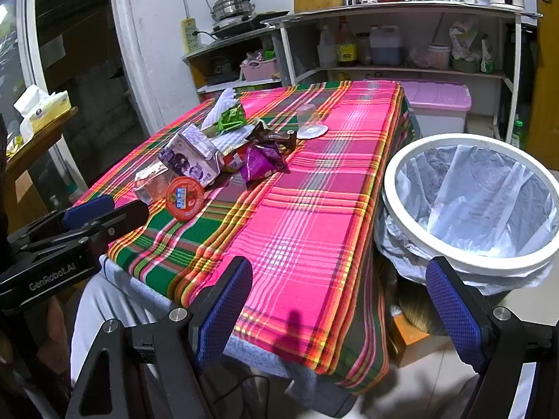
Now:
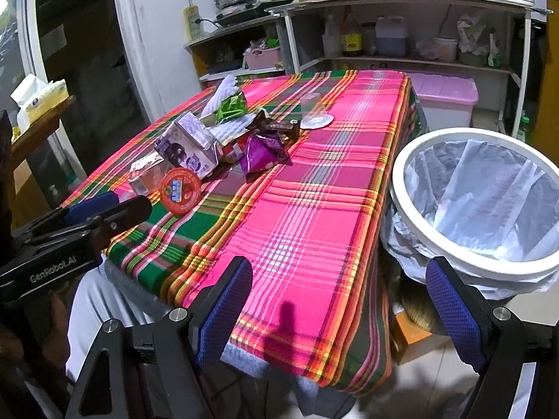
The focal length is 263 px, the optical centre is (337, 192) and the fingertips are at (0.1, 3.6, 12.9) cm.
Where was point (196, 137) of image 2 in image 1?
[198, 147]
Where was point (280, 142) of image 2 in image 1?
[278, 151]
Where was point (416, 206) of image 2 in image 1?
[409, 210]
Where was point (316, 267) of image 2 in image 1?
[313, 265]
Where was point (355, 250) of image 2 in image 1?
[348, 249]
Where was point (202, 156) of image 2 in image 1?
[204, 166]
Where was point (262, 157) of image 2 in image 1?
[261, 166]
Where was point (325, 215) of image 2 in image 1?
[320, 218]
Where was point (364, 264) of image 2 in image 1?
[357, 261]
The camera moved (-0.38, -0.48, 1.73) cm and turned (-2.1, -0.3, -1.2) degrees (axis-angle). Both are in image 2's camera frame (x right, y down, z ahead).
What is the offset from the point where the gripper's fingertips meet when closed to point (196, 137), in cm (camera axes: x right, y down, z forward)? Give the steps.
Same point in image 1: (198, 147)
Lens distortion: too large to triangulate
Depth by eye ≈ 24.6 cm
Right of the camera ≈ -15.0 cm
Down from the camera ≈ -5.9 cm
Offset = (right, down, depth) − fingertips = (-15.0, -5.9, 24.6) − (0.1, 3.6, 12.9) = (-15.1, -9.5, 11.7) cm
Between the fingers? no
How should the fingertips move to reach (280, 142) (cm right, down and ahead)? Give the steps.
Same point in image 1: (278, 151)
Lens distortion: small
Without the rotation = (278, 151) rotated by (2.1, 0.3, 1.2) degrees = (280, 140)
Parallax in y = 140 − 142 = -2 px, too small to triangulate
Depth by eye ≈ 27.4 cm
Right of the camera ≈ -6.0 cm
Down from the camera ≈ -5.4 cm
Offset = (right, down, depth) − fingertips = (-6.0, -5.4, 27.4) − (0.1, 3.6, 12.9) = (-6.1, -9.0, 14.5) cm
Between the fingers? no
